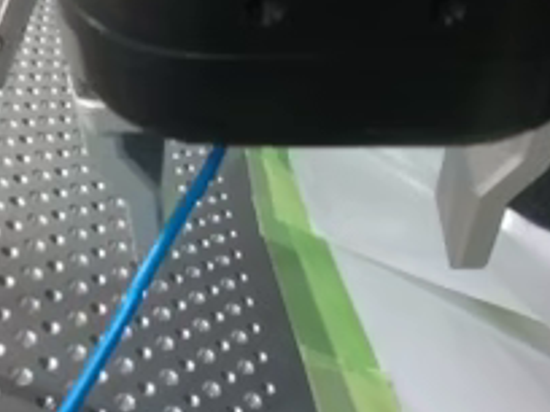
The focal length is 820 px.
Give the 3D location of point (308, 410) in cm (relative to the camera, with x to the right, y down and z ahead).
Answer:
(1.5, 9.0, 36.2)

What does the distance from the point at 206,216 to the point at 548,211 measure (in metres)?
0.501

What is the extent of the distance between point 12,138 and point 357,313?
20.9 cm

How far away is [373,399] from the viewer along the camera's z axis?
39.7 centimetres

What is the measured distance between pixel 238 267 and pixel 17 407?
0.171 meters

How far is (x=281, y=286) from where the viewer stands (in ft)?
1.438

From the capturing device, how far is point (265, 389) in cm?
36.2

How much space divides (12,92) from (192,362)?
20.7 centimetres

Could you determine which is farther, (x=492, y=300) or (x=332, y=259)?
(x=492, y=300)

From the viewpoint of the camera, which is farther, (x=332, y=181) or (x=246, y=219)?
(x=332, y=181)

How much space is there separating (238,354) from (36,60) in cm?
25.2

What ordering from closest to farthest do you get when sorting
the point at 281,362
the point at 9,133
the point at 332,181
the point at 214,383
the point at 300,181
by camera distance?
the point at 214,383 → the point at 281,362 → the point at 9,133 → the point at 300,181 → the point at 332,181

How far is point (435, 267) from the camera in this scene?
0.581 meters

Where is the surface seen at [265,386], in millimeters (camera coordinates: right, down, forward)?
(-4, 80, 362)

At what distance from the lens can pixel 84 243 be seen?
376 mm

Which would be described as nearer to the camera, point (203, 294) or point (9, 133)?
point (203, 294)

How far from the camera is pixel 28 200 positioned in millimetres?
381

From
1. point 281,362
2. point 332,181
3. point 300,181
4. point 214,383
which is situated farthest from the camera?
point 332,181

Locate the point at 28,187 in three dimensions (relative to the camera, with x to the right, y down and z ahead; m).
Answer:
(-0.119, -0.009, 0.391)

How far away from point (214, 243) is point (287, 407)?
113mm

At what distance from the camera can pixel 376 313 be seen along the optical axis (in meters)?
0.471

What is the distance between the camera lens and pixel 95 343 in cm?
33.0

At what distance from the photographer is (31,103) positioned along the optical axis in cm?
46.2
